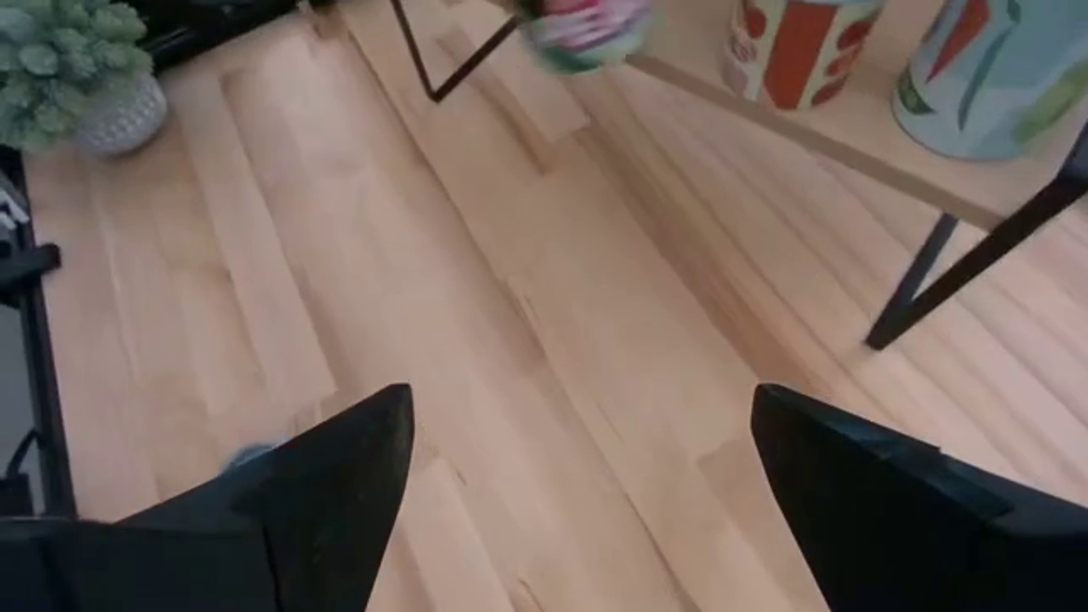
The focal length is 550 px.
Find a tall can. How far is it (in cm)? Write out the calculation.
Position in the image: (794, 41)
Edge pixels: (725, 55), (859, 55)
Span in the image = 859 - 725 = 134 px
Real span ≈ 5.7 cm
Depth = focal length * real span / span in the image = 550 * 5.7 / 134 = 23.4 cm
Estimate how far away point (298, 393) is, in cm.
39.6
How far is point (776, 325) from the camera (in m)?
0.375
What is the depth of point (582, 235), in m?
0.421
